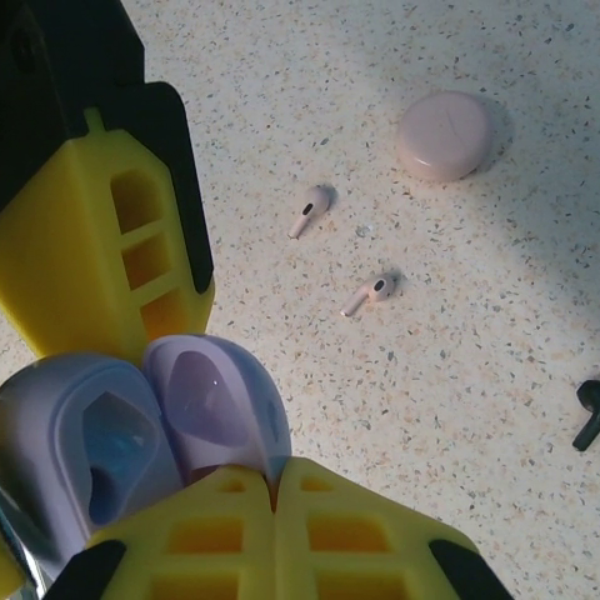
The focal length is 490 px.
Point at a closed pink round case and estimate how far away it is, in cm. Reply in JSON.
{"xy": [444, 133], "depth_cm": 25.3}
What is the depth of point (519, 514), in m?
0.227
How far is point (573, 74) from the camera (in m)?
0.255
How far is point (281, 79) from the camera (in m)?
0.320
